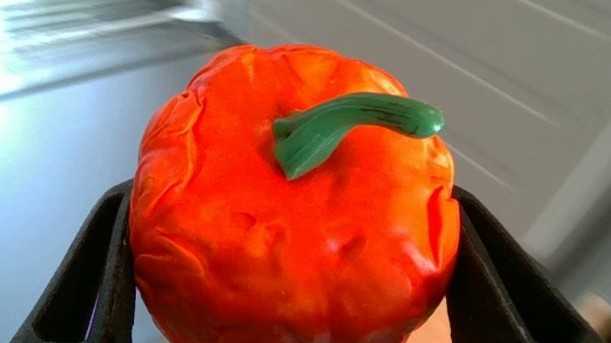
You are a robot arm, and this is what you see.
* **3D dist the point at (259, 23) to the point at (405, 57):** 17.5cm
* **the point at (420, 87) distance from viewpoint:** 38.4cm
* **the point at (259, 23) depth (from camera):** 49.7cm
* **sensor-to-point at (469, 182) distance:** 37.4cm
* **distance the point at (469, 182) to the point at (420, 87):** 7.9cm
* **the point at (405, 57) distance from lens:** 38.6cm
